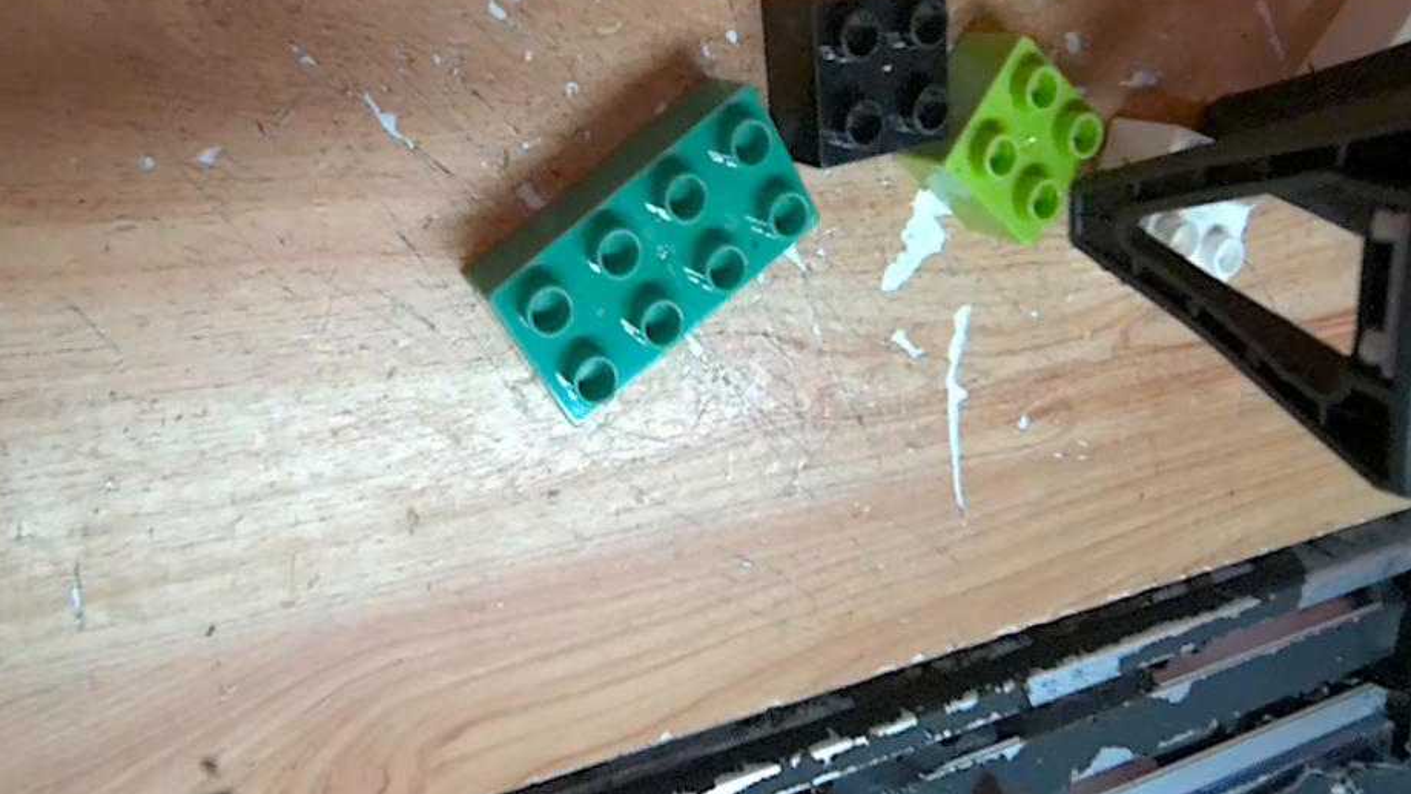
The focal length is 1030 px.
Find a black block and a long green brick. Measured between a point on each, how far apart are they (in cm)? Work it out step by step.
Black block: at (848, 49), depth ≈ 20.5 cm
Long green brick: at (644, 248), depth ≈ 19.7 cm
Offset in the image plane ≈ 5.5 cm
Depth offset = 20.5 - 19.7 = 0.8 cm
Total distance = √(offset in the image plane² + depth offset²) = √(5.5² + 0.8²) = 5.6 cm
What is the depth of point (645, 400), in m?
0.225
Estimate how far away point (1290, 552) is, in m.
0.326
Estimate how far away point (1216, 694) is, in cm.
32.6
